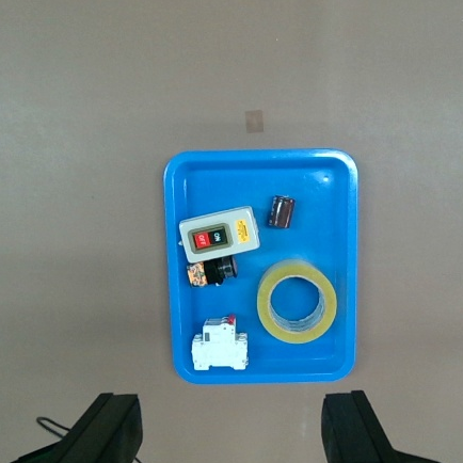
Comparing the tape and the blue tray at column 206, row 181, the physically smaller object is the tape.
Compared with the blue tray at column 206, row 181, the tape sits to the right in the photo.
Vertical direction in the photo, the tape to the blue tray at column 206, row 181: up.
